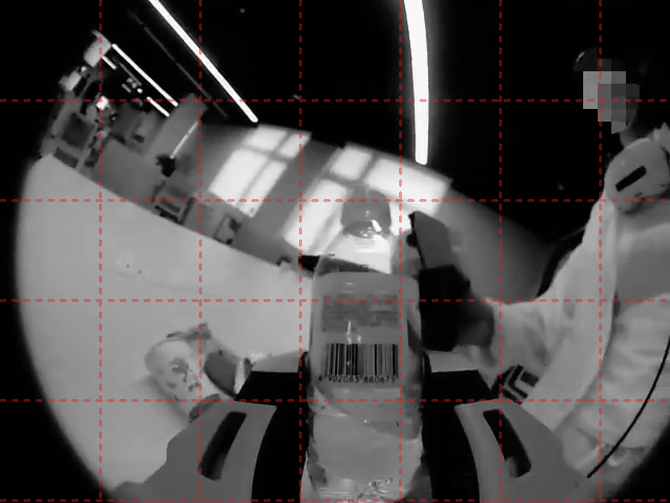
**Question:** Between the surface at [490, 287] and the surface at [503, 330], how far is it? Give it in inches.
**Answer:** The segment joining the surface at [503, 330] and the surface at [490, 287] has a length of 103.0 inches.

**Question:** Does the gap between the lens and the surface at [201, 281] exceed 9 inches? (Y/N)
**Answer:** Y

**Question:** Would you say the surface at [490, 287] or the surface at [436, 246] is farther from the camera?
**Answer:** Given the surface at [490, 287] and the surface at [436, 246], the farther one from the lens is the surface at [490, 287].

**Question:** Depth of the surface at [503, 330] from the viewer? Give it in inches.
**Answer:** The depth of the surface at [503, 330] is 8.8 inches.

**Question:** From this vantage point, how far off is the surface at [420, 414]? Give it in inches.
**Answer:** From the look of it, the surface at [420, 414] is 3.2 inches from the camera.

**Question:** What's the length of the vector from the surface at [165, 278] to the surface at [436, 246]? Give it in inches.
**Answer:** The surface at [165, 278] and the surface at [436, 246] sit about 22.1 inches from each other.

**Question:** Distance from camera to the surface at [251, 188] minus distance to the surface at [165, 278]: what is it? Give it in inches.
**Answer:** From the camera, the surface at [251, 188] is more distant than the surface at [165, 278] by 114.1 inches.

